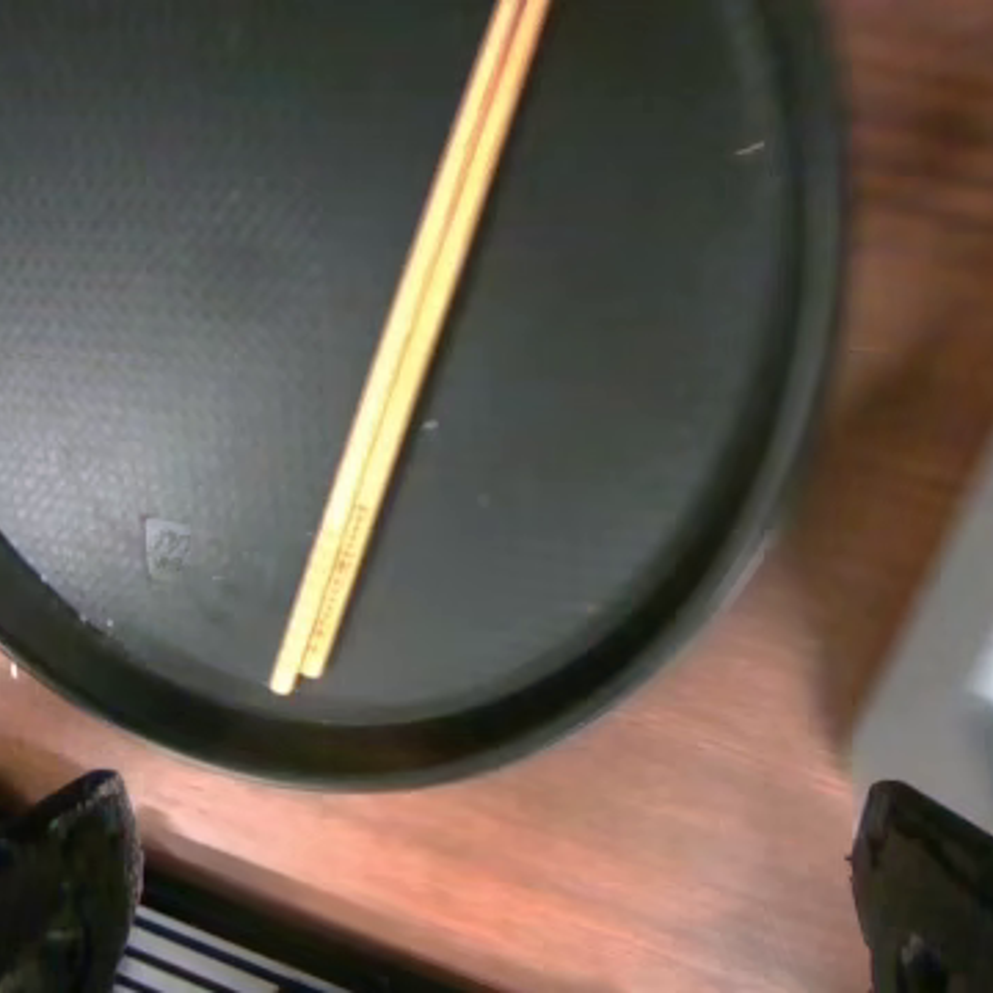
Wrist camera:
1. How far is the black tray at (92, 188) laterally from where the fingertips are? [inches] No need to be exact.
Left by 5 inches.
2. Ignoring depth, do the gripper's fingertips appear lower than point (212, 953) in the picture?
No.
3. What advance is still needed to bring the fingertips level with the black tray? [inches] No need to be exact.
9 inches.
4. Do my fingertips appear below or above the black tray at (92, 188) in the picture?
Below.
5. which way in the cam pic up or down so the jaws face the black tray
Up.
